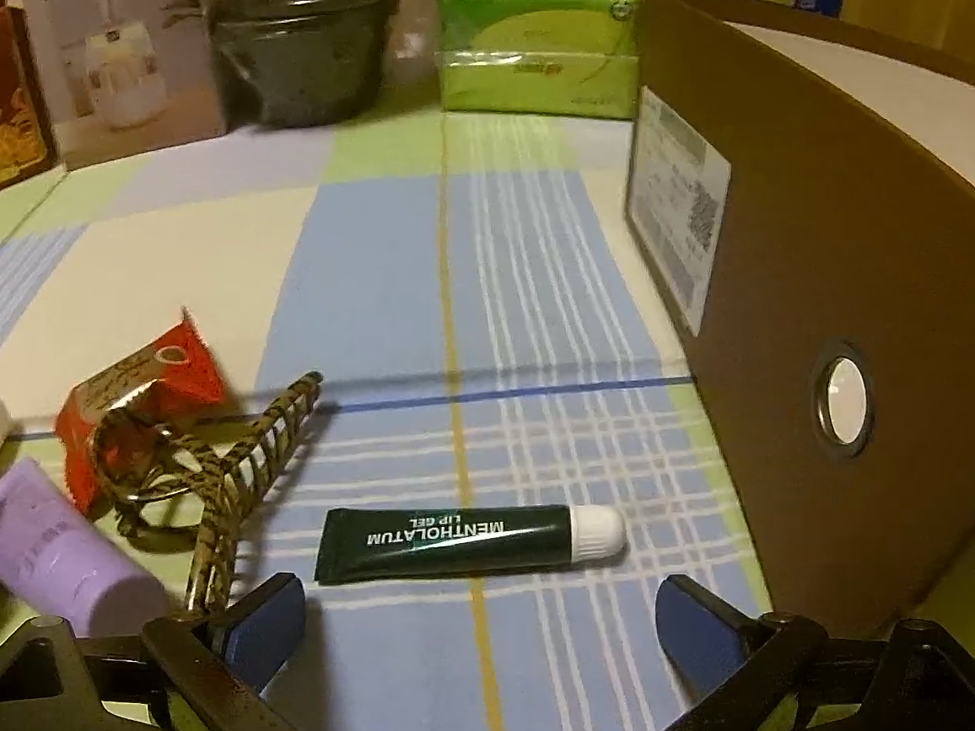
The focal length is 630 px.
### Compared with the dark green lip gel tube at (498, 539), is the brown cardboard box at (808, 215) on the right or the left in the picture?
Right.

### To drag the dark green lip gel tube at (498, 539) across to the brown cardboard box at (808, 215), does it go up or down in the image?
Up.

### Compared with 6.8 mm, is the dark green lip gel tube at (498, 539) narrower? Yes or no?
No.

